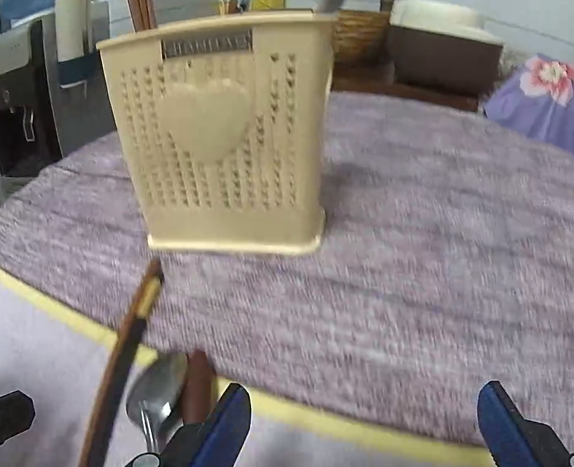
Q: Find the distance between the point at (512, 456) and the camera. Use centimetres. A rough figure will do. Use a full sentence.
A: The estimated depth of the point at (512, 456) from the camera is 7 cm.
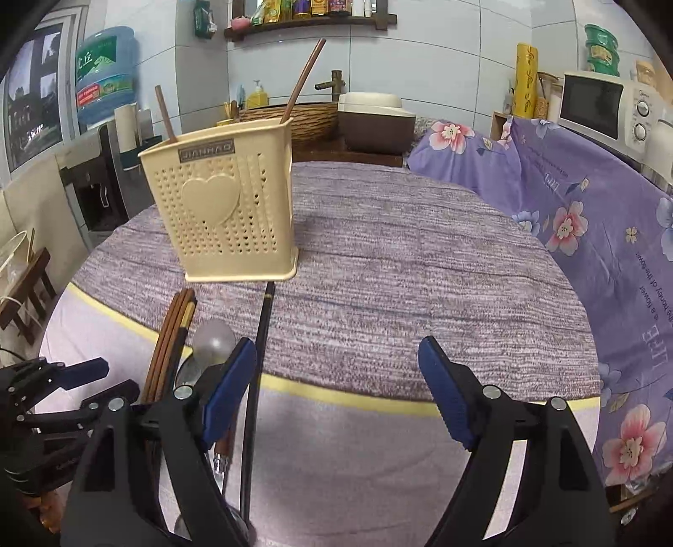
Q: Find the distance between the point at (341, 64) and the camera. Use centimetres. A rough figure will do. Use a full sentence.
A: The estimated depth of the point at (341, 64) from the camera is 87 cm.
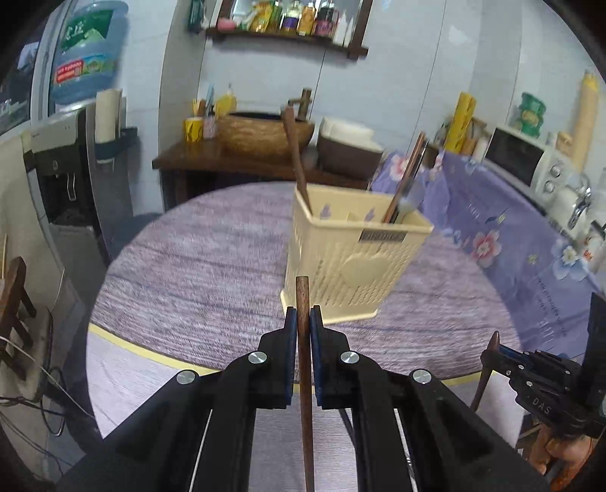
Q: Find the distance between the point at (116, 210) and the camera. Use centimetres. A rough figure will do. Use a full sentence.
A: The estimated depth of the point at (116, 210) from the camera is 69 cm.
